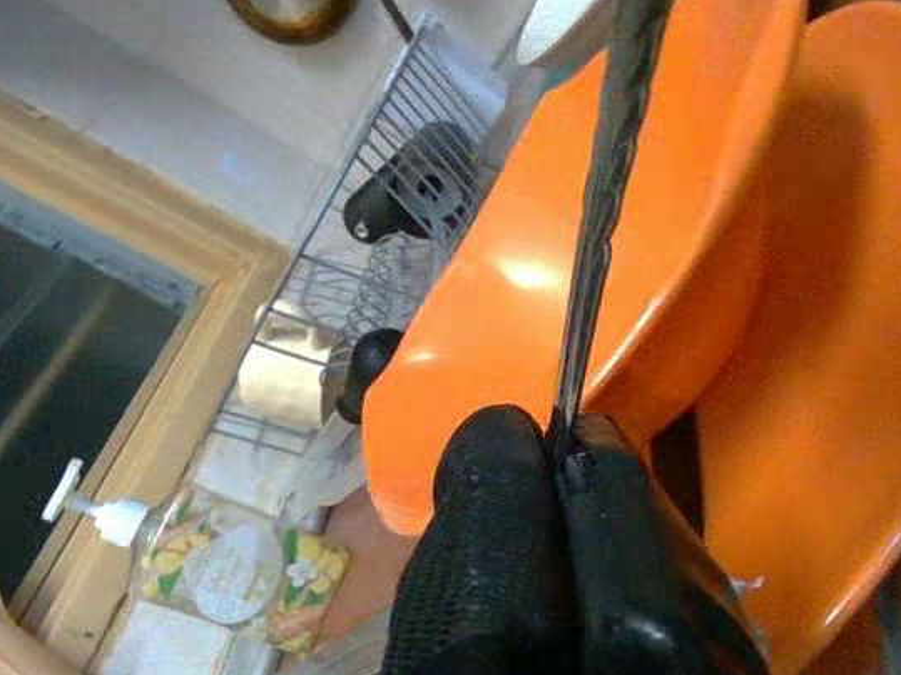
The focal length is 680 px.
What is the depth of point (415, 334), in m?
0.296
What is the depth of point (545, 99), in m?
0.280
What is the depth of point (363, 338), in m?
0.423
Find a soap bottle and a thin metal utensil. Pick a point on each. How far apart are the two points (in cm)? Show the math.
Soap bottle: pixel (213, 560), depth ≈ 42.2 cm
Thin metal utensil: pixel (632, 106), depth ≈ 6.8 cm
Offset in the image plane ≈ 23.0 cm
Depth offset = 42.2 − 6.8 = 35.4 cm
Straight-line distance = √(offset in the image plane² + depth offset²) = √(23.0² + 35.4²) = 42.2 cm
